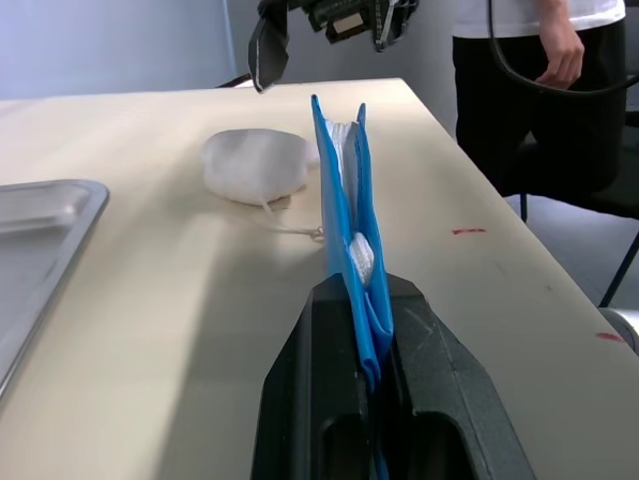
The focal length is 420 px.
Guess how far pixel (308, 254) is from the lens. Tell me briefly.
The camera depth at pixel (308, 254) is 0.246 metres.

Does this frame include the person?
yes

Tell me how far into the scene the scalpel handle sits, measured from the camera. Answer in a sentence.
I don't see the scalpel handle anywhere in the frame.

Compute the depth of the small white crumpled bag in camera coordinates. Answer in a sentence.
Relative to the camera, the small white crumpled bag sits at a depth of 0.289 metres.

